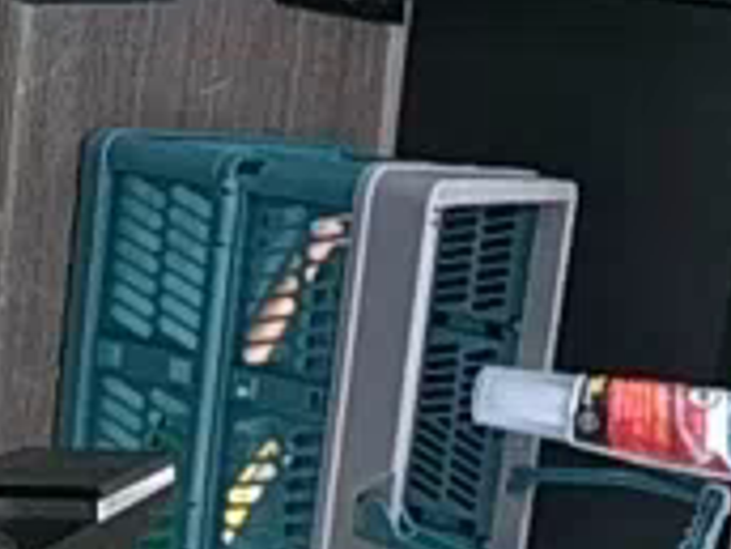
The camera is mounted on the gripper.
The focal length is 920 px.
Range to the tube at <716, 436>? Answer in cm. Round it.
Approximately 41 cm.
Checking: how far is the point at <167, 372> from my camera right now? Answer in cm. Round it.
Estimated at 39 cm.
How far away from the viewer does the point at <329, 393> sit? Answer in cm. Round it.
I'd say 36 cm.
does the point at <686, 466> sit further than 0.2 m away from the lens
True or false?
True.
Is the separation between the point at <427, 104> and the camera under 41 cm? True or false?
False.
